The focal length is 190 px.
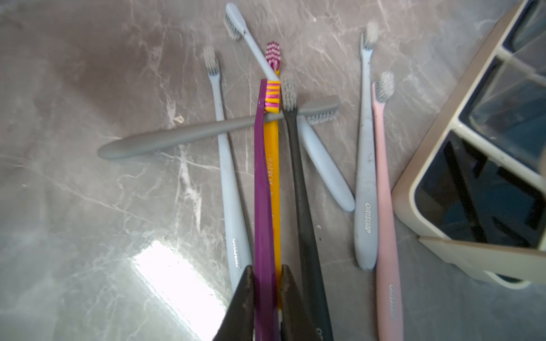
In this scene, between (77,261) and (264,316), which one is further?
(77,261)

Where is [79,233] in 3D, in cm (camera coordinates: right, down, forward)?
(-13.7, 4.6, 13.9)

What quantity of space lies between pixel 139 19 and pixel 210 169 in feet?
0.53

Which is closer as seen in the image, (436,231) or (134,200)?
(436,231)

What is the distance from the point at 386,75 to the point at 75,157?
25.6 cm

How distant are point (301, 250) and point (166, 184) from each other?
4.27 inches

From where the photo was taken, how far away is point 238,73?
0.17 meters

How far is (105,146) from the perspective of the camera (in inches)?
6.08

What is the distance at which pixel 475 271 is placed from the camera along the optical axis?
0.12m

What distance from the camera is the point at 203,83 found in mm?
168

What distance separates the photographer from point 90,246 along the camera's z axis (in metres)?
0.14

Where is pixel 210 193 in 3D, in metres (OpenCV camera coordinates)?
(-0.043, 0.019, 0.145)

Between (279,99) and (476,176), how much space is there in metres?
0.14

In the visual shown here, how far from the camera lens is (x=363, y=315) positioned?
12.5 cm

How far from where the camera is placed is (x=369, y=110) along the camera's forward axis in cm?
15.3

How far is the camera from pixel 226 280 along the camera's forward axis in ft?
0.43

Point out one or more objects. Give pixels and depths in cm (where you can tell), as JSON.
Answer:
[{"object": "grey toothbrush", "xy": [192, 132], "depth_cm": 15.3}, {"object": "yellow toothbrush", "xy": [273, 153], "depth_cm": 12.9}, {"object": "pale blue toothbrush", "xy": [364, 165], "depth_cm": 14.1}, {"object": "black toothbrush", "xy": [298, 165], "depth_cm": 12.9}, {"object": "pink toothbrush", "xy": [384, 183], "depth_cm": 14.0}, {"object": "purple toothbrush", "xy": [262, 177]}]
